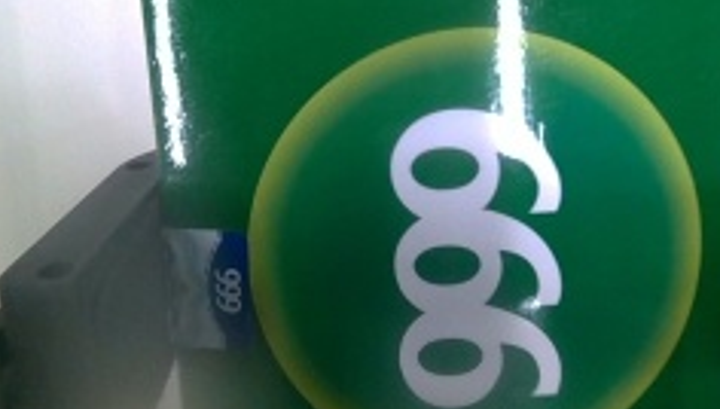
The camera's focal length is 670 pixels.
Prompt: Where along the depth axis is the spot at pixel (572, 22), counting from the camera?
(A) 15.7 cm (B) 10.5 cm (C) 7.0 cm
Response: (C)

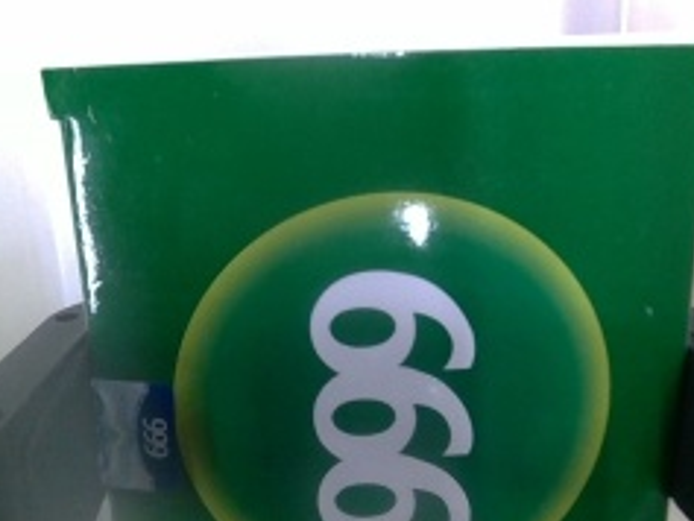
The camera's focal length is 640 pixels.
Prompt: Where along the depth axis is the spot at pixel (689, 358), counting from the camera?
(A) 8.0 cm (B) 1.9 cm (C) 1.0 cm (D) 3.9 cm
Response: (A)

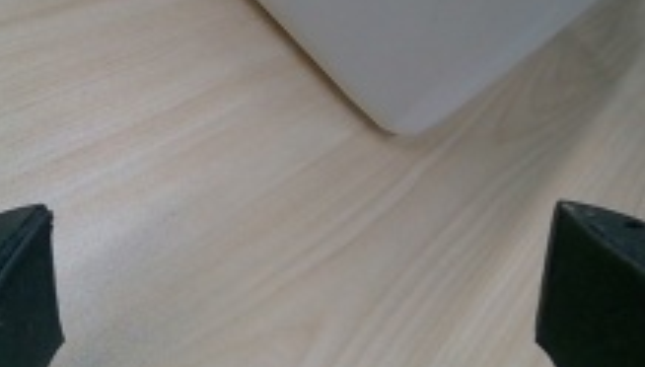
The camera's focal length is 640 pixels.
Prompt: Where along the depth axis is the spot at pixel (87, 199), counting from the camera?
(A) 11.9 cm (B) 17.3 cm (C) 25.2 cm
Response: (B)

